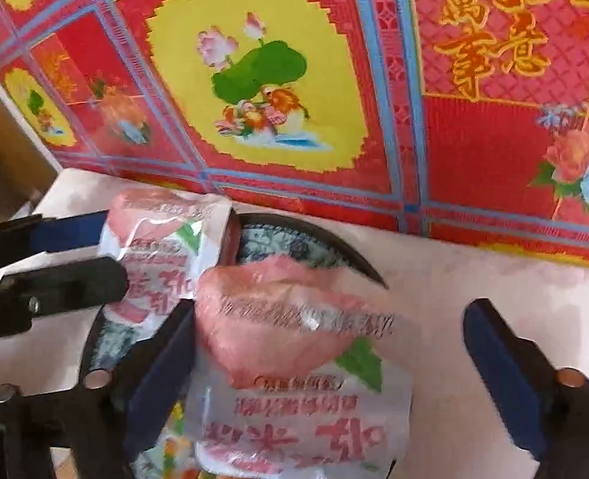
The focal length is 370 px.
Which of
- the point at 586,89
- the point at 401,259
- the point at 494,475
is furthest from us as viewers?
the point at 401,259

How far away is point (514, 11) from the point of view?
0.08 metres

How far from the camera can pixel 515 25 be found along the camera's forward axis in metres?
0.08

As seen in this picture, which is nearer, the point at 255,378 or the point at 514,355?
the point at 514,355

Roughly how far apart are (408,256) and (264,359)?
0.10 m

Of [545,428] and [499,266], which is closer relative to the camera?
[545,428]

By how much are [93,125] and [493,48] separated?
29.6 centimetres

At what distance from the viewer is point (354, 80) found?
0.13m

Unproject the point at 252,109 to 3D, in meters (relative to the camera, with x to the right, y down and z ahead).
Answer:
(-0.021, -0.064, 0.173)

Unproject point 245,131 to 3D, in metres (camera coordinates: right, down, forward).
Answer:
(-0.027, -0.057, 0.190)

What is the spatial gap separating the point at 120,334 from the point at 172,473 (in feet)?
0.30

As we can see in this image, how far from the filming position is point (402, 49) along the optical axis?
11.1 cm

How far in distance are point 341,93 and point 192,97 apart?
0.293 feet

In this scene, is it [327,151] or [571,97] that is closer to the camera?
[571,97]

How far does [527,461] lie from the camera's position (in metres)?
0.10

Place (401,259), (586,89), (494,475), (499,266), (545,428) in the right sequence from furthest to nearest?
(401,259)
(499,266)
(494,475)
(586,89)
(545,428)

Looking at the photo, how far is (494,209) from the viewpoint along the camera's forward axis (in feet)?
0.51

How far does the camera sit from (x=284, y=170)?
205 millimetres

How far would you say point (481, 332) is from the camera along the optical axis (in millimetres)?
91

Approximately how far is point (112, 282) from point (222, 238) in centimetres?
5.7

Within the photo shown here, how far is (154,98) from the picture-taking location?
0.20m

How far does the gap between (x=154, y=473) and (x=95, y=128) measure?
0.859 feet

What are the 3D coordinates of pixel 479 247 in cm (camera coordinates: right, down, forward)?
(10.0, 0.6, 18.1)
